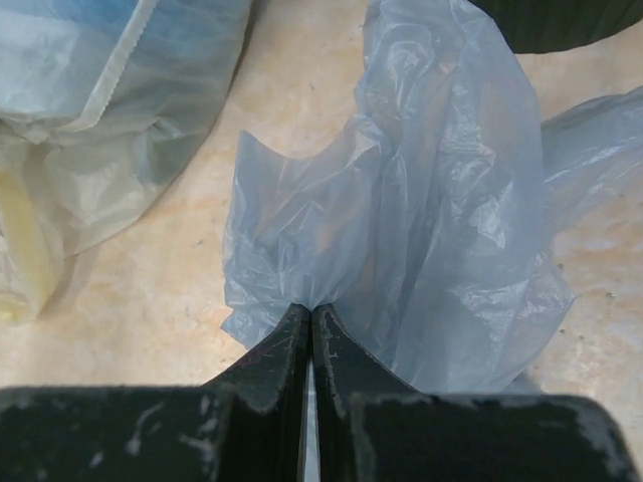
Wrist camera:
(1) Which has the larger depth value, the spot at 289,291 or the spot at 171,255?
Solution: the spot at 171,255
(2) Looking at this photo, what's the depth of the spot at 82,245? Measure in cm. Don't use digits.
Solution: thirty-six centimetres
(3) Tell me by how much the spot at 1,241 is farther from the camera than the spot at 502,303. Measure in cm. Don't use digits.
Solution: twenty centimetres
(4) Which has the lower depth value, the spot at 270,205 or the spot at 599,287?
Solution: the spot at 270,205
